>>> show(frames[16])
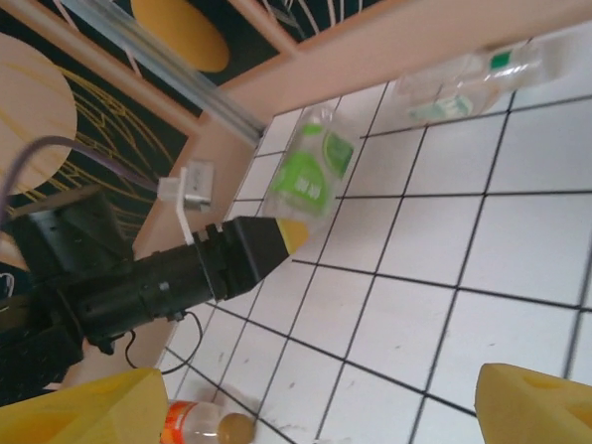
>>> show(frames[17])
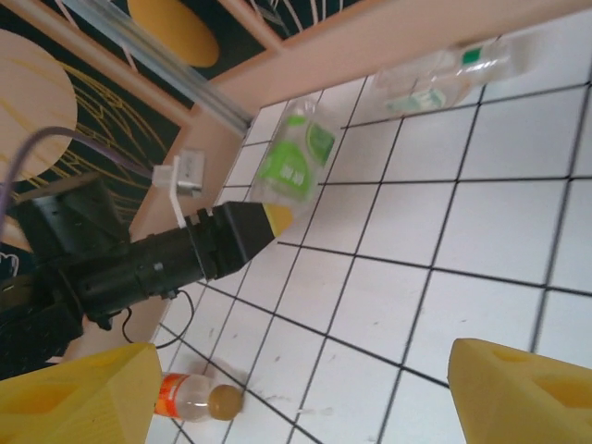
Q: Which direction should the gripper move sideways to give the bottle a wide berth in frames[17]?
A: Right
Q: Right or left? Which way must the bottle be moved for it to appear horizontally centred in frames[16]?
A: Right
